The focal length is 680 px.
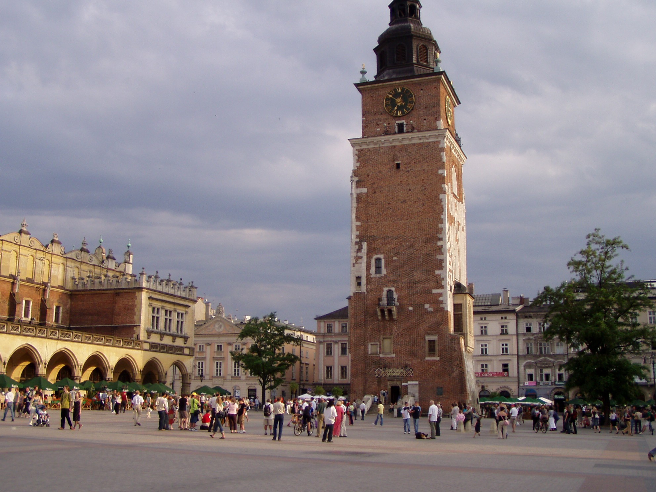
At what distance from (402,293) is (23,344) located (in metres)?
25.3

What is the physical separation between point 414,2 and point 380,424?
3359 cm

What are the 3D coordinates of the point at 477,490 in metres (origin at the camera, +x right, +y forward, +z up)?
(2.57, 11.73, -4.20)

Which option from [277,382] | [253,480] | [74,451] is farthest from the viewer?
[277,382]

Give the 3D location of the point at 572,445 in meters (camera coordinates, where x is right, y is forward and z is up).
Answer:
(8.84, 24.70, -7.24)

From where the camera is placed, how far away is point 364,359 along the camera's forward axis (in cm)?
4919

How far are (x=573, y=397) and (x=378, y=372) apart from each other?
3297cm

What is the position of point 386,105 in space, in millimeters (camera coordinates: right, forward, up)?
(4512, 52750, 10878)

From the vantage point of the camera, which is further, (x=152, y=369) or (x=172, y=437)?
(x=152, y=369)

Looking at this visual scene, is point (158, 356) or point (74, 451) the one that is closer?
point (74, 451)

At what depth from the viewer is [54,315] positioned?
5344 cm

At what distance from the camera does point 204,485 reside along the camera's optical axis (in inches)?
439

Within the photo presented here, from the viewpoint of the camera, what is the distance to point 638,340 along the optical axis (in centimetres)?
4475

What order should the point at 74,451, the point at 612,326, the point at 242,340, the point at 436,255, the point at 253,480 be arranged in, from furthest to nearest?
the point at 242,340 → the point at 436,255 → the point at 612,326 → the point at 74,451 → the point at 253,480

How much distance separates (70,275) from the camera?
55.4 metres

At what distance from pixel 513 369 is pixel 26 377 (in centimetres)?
4941

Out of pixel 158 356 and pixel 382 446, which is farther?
pixel 158 356

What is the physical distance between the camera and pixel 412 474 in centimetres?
1365

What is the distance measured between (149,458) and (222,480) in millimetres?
3849

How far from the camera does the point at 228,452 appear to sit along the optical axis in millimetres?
17141

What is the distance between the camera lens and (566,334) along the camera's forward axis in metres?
42.8

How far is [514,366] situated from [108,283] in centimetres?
4358

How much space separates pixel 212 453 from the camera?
16734 mm
